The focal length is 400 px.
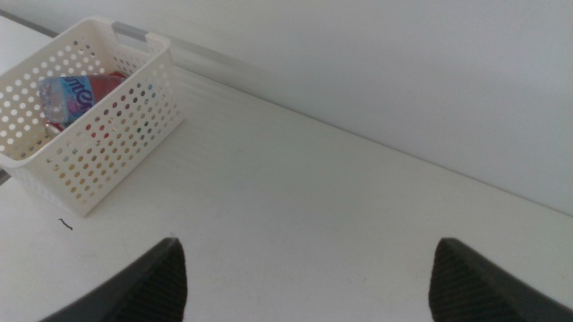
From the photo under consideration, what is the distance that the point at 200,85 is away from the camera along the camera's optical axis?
0.75 meters

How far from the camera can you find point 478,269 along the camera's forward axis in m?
0.10

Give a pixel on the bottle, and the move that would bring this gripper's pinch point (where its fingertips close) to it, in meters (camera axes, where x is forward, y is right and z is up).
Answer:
[71,94], offset (0.452, -0.301, 0.129)

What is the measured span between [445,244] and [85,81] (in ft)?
1.96

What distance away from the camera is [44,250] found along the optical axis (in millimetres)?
542

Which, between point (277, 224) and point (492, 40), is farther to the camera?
point (277, 224)

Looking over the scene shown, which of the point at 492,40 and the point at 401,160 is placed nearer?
the point at 492,40

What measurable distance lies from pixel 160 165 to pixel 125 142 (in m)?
0.07

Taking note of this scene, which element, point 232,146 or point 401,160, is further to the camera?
point 232,146

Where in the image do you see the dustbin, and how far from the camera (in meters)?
[116,134], 0.560 meters

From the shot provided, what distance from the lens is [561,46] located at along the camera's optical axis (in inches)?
15.92

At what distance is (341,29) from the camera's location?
1.735 feet

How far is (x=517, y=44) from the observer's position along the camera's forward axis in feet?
1.40

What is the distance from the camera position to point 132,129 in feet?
1.92

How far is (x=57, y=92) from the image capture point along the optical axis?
0.57m

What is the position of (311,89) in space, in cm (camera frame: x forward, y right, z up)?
(64.0, 4.8, 11.6)

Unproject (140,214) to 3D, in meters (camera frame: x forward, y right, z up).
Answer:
(0.571, -0.198, -0.072)

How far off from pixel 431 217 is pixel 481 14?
0.25 metres

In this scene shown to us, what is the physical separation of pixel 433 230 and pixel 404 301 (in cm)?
10.8
